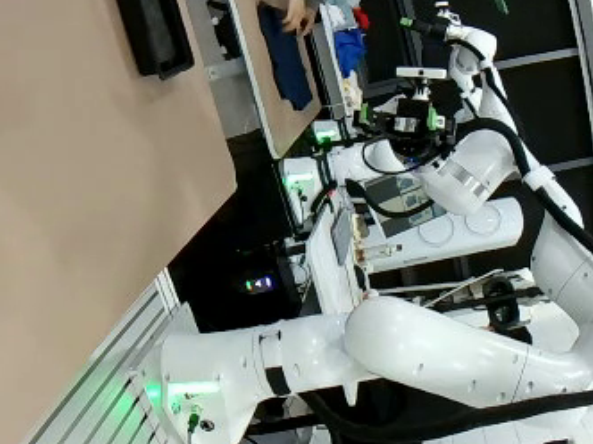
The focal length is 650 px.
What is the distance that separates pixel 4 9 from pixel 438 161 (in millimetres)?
702

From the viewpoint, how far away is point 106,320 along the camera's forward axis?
56.1 cm

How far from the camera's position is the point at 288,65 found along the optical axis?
230.0 centimetres

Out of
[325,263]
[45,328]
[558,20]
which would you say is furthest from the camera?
[558,20]

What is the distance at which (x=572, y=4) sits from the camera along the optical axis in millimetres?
4337

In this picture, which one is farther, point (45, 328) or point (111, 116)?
point (111, 116)

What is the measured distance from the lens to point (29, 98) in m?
0.513

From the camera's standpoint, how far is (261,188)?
79.02 inches

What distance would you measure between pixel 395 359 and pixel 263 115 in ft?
4.029

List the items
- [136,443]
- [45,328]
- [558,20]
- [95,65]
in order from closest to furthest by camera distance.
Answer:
1. [45,328]
2. [95,65]
3. [136,443]
4. [558,20]

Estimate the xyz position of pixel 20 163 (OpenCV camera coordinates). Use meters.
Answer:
(-0.219, -0.050, 0.483)

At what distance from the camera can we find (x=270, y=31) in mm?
2097

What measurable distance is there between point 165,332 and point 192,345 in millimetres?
60

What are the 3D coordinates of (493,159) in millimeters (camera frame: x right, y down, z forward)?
(304, -101, 973)

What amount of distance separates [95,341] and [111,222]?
0.132 metres

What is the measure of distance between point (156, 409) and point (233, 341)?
14.7cm

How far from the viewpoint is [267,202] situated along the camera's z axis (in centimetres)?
201.2

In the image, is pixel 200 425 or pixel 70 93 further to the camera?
pixel 200 425

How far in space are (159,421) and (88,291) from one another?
15.67 inches

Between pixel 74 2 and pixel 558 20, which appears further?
pixel 558 20

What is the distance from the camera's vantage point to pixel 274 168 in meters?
1.950

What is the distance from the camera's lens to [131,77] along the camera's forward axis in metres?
0.730

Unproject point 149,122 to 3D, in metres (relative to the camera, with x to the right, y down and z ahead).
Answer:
(-0.177, -0.121, 0.757)
